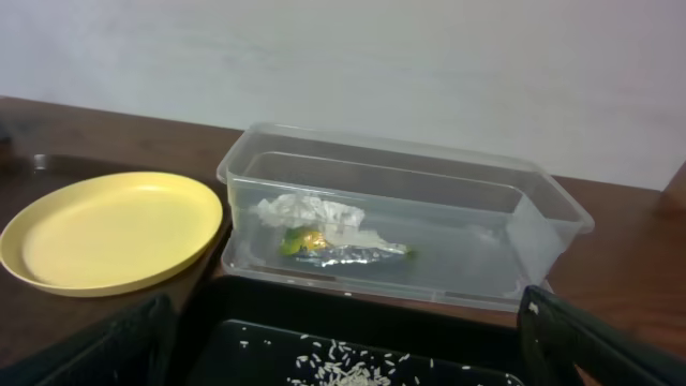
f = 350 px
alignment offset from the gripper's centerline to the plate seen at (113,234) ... left by 22.8 centimeters, down by 11.0 centimeters
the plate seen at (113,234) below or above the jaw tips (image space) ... above
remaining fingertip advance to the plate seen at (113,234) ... 22.2 centimeters
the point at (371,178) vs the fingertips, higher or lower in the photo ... higher
